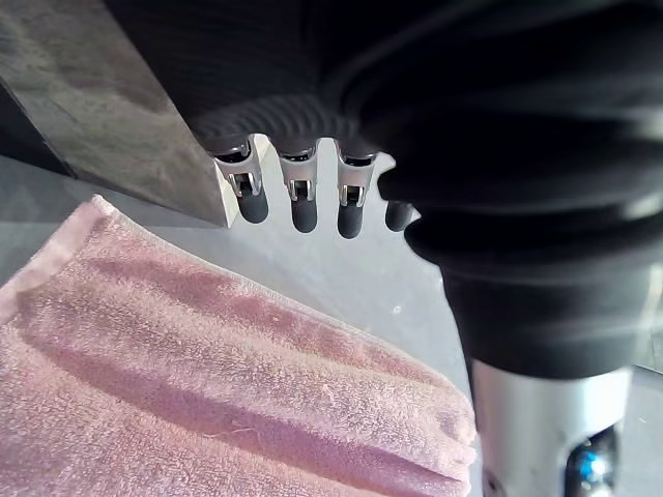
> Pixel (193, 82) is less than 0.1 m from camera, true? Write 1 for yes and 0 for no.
1
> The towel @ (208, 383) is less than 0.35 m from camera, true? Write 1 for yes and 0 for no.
1
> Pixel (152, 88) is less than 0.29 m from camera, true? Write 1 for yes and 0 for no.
1
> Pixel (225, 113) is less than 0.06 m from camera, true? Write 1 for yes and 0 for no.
0
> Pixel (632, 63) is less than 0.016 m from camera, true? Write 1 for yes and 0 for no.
0
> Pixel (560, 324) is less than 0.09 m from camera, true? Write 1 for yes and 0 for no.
1
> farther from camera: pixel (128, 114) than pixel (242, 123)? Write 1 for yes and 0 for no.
1
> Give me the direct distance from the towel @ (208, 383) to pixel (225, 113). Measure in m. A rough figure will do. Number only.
0.17
